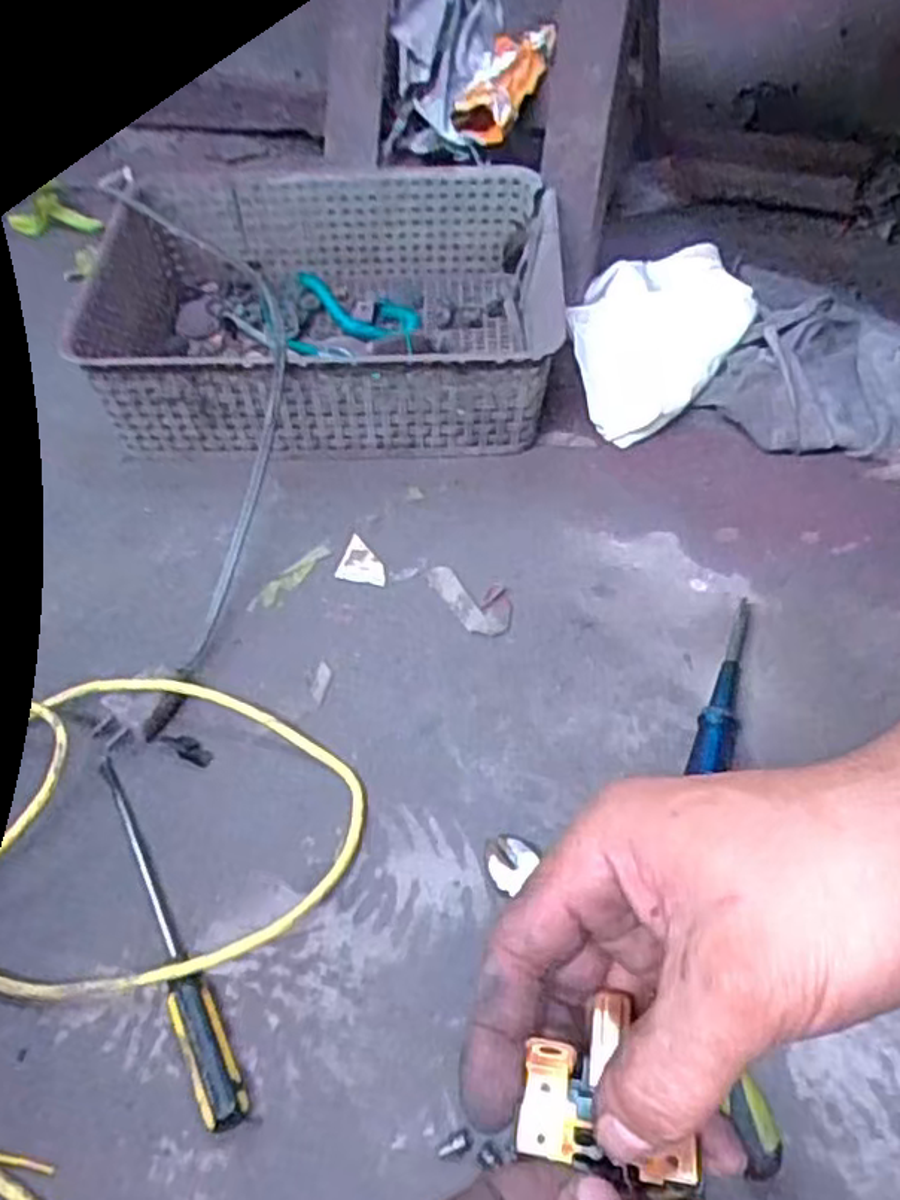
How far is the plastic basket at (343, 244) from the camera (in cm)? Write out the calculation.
Opposite edges: (69, 317), (566, 317)
Physical span across the view ≈ 39.0 cm
Span in pixels = 566 - 69 = 497 px
Focal length ≈ 910 px
Depth = focal length · physical span / span in pixels = 910 · 39.0 / 497 = 71.4 cm
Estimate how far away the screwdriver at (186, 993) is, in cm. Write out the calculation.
Opposite edges: (106, 755), (226, 1130)
Physical span across the view ≈ 19.7 cm
Span in pixels = √((226 - 106)² + (1130 - 755)²) = 394 px
Depth = focal length · physical span / span in pixels = 910 · 19.7 / 394 = 45.5 cm
